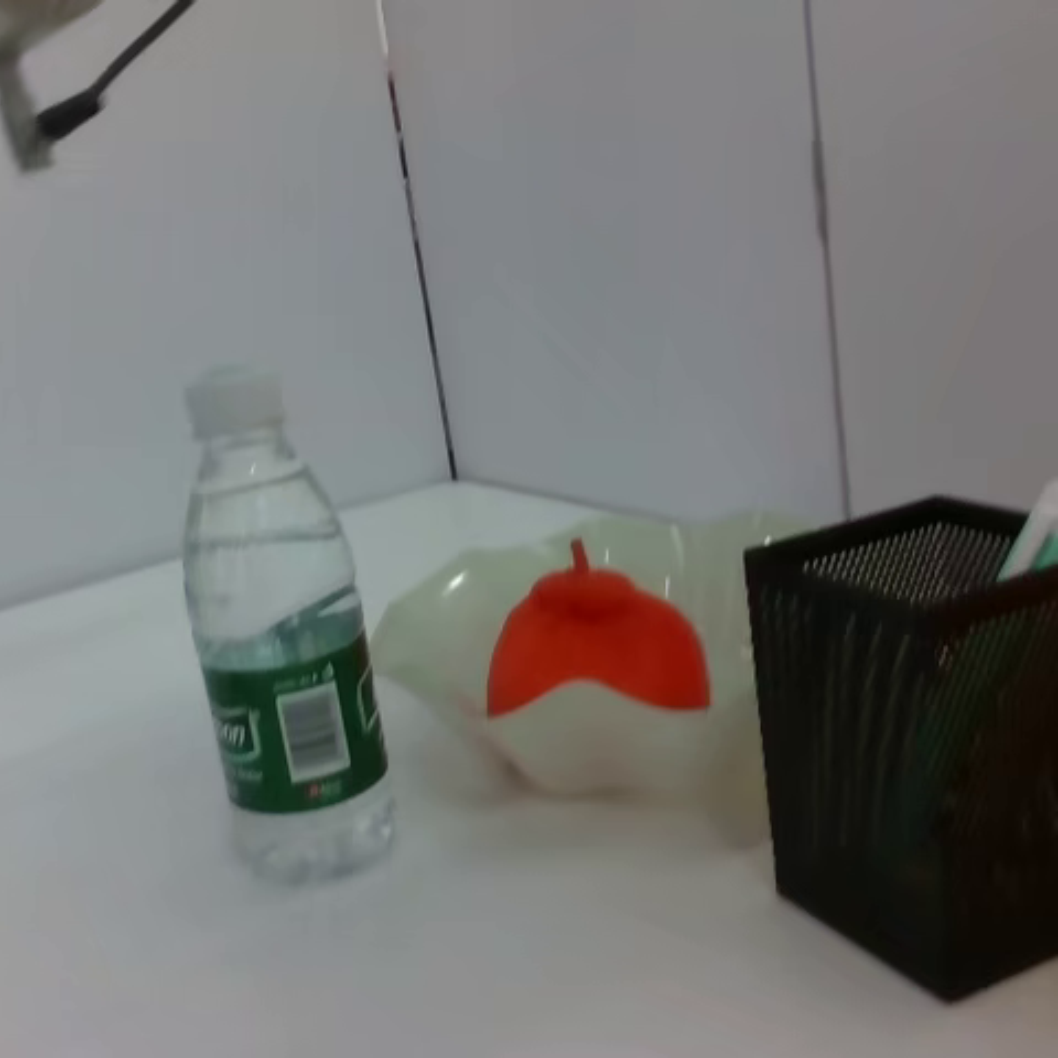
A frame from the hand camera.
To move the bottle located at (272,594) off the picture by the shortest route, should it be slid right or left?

left

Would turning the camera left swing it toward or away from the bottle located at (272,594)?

toward

